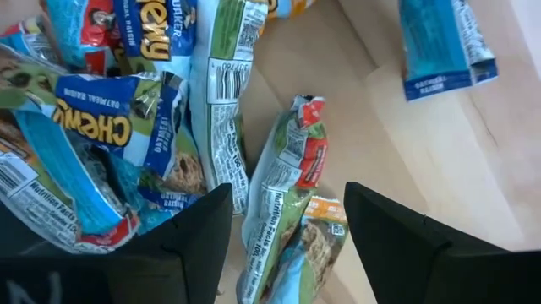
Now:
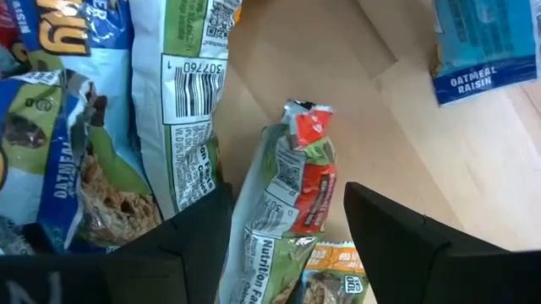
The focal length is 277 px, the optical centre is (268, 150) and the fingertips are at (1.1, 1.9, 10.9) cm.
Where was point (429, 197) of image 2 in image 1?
[397, 169]
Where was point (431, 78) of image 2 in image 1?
[403, 81]
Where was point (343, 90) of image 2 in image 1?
[337, 87]
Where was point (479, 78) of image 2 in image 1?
[435, 84]
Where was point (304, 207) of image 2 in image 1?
[305, 169]
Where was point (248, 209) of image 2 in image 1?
[265, 171]
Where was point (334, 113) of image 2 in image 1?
[325, 102]
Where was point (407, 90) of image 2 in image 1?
[384, 89]
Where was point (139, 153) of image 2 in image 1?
[189, 122]
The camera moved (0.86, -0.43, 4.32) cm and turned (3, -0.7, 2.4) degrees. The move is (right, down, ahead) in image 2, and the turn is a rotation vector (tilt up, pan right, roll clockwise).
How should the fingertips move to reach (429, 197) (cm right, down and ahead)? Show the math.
In image 1: (397, 169)
Lens distortion: small
With the camera's turn undone = (397, 169) rotated by (-3, 0.7, -2.4) degrees = (403, 178)
Shift in x = 403 - 429 = -26 px
Pixels from centre = 403 - 268 = 135 px
Depth = (focal length * move right - pixels from centre * move ahead) / shift = (277 * 0.86 - 135 * 4.32) / (-26) = (238.22 - 583.2) / (-26) = -344.98 / (-26) = 13.3 cm
Right of the camera = (x - centre x) * depth / focal length = (429 - 268) * 13.3 / 277 = 7.7 cm
Down from the camera = (y - centre y) * depth / focal length = (197 - 150) * 13.3 / 277 = 2.3 cm
From the fingertips = (right, down, depth) - fingertips = (7.7, 2.3, 13.3) - (1.1, 1.9, 10.9) = (6.6, 0.4, 2.4) cm
Would the fingertips close on that exact spot? no
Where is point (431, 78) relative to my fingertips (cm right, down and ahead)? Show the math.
In image 1: (403, 81)
Lens distortion: small
With the camera's turn undone = (403, 81) rotated by (-3, 0.7, -2.4) degrees = (403, 90)
Shift in x = 403 - 431 = -28 px
Pixels from centre = 403 - 268 = 135 px
Depth = (focal length * move right - pixels from centre * move ahead) / shift = (277 * 0.86 - 135 * 4.32) / (-28) = (238.22 - 583.2) / (-28) = -344.98 / (-28) = 12.3 cm
Right of the camera = (x - centre x) * depth / focal length = (431 - 268) * 12.3 / 277 = 7.2 cm
Down from the camera = (y - centre y) * depth / focal length = (78 - 150) * 12.3 / 277 = -3.2 cm
From the fingertips = (right, down, depth) - fingertips = (7.2, -3.2, 12.3) - (1.1, 1.9, 10.9) = (6.1, -5.1, 1.4) cm
Would the fingertips close on that exact spot? no
